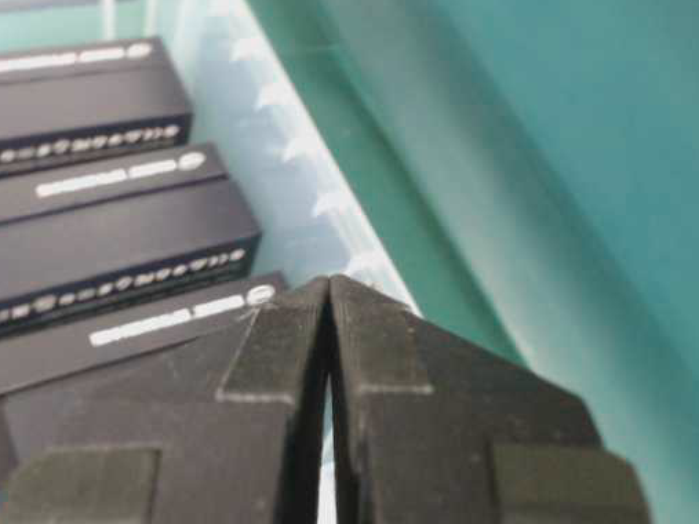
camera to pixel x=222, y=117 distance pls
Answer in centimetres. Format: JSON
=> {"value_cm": 42.3}
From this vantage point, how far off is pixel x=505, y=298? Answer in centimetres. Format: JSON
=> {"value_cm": 54.1}
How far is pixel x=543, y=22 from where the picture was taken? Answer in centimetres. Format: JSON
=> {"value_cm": 50.8}
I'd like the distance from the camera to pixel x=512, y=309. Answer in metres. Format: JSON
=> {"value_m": 0.537}
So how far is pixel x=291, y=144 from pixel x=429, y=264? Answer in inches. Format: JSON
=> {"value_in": 8.1}
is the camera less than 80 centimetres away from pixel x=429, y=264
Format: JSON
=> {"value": true}
